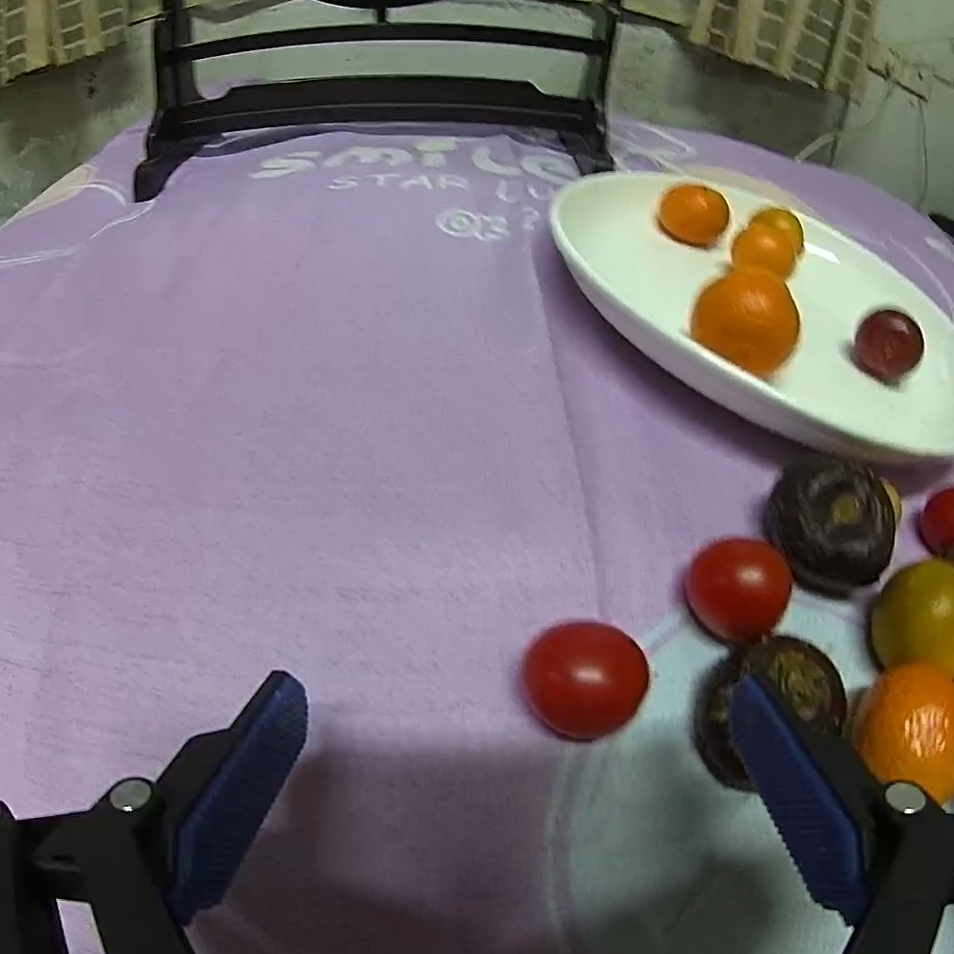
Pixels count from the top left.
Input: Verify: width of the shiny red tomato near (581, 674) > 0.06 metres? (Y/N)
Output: N
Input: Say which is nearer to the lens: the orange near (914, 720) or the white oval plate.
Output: the orange
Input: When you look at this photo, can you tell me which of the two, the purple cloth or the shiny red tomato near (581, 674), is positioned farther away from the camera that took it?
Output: the purple cloth
